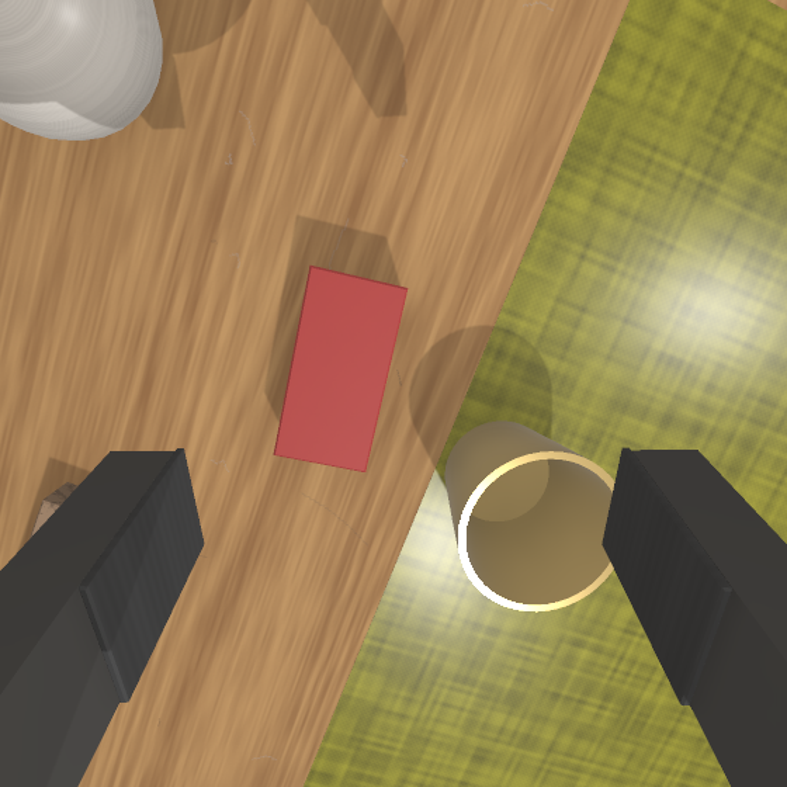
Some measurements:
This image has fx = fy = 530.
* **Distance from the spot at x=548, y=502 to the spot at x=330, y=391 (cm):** 11.5
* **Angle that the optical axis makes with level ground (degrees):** 77
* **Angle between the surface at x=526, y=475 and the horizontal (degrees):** 0
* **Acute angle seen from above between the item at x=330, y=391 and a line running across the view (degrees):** 77
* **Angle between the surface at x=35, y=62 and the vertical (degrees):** 53
